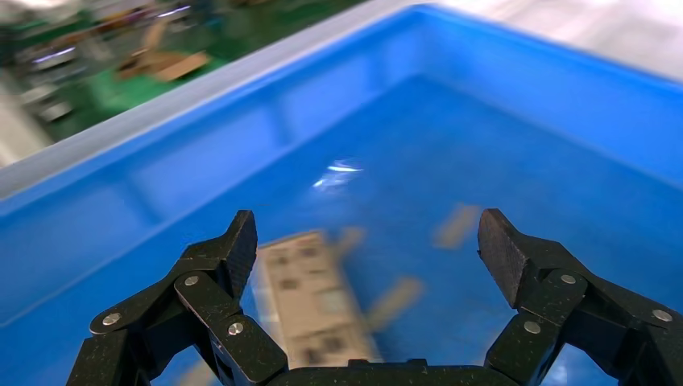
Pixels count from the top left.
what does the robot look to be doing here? It seems to be picking items out of a blue bin.
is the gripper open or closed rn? Open
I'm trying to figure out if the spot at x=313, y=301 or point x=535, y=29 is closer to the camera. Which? the spot at x=313, y=301
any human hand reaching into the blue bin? No, there's no hand in the bin.
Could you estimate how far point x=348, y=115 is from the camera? approximately 34.0 cm
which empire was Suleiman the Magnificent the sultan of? He was sultan of the Ottoman Empire.
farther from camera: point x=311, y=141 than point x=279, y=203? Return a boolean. true
